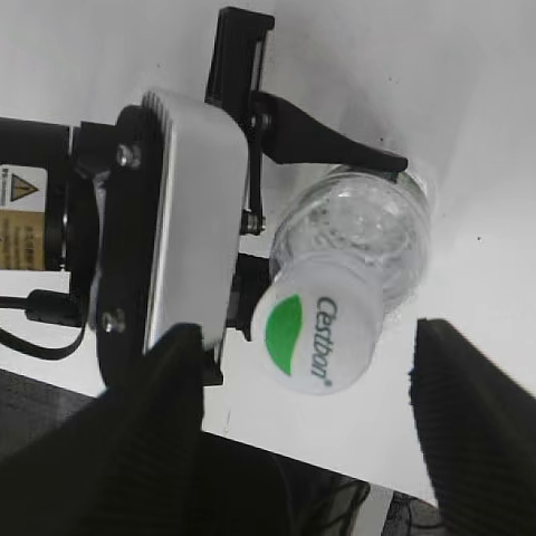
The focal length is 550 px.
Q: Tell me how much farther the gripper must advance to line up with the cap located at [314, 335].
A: 1.3 centimetres
